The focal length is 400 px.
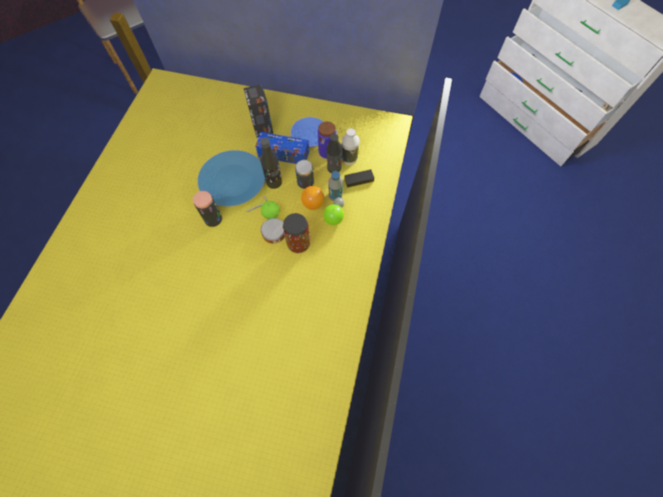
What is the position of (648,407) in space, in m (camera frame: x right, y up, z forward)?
(1.593, -0.798, 2.021)

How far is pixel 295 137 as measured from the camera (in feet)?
5.139

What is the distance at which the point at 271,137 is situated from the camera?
4.915 ft

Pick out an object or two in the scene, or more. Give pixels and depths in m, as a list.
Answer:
- block (359, 178): 1.472 m
- bottle (335, 186): 1.375 m
- plate (307, 130): 1.593 m
- jar (304, 174): 1.397 m

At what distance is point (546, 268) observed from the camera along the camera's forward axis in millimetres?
2338

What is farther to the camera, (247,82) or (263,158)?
(247,82)

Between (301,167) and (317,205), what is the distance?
0.477ft

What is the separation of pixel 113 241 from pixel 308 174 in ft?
2.343

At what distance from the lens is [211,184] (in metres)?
1.485

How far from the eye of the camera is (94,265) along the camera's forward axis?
4.449 feet

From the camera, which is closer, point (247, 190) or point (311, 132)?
point (247, 190)

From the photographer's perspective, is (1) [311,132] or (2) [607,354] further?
(2) [607,354]

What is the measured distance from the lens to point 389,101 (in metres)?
1.692

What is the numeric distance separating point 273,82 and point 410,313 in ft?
4.008

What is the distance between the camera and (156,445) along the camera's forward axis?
112.6 centimetres

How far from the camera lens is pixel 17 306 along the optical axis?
4.256 ft

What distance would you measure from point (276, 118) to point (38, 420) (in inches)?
50.52

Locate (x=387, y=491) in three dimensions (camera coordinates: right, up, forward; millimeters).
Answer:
(260, -1131, 1871)
